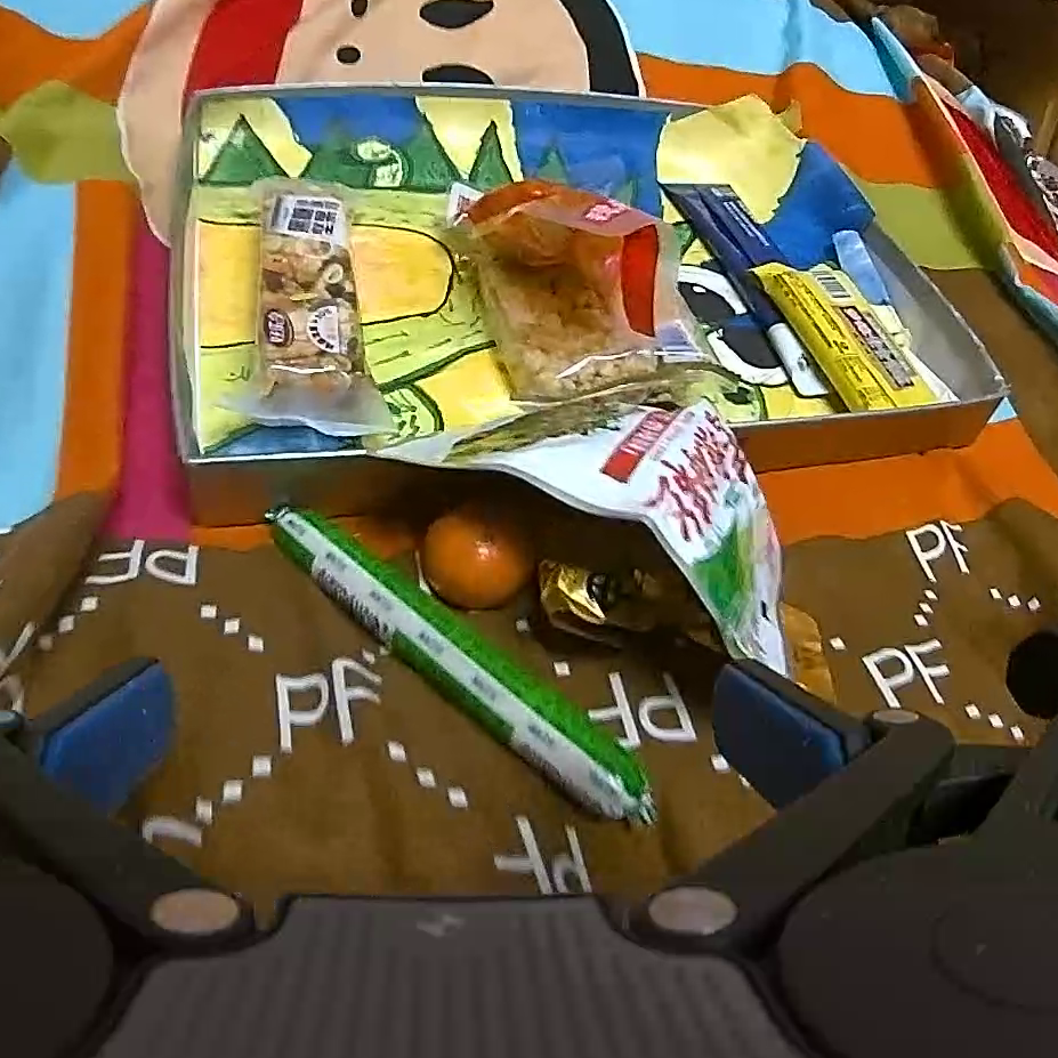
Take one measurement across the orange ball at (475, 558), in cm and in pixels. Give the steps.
Actual size ~ 3.1 cm
Edge pixels: (453, 512), (499, 605)
Size in the image = sqrt((499 - 453)**2 + (605 - 512)**2) = 104 px
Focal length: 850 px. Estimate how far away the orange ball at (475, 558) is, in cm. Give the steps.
Distance from the camera = focal length * actual size / size in the image = 850 * 3.1 / 104 = 25.3 cm
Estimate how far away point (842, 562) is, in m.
0.281
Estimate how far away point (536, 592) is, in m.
0.256
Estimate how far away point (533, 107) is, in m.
0.441
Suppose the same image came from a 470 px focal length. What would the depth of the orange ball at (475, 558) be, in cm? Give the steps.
Distance from the camera = focal length * actual size / size in the image = 470 * 3.1 / 104 = 14.0 cm
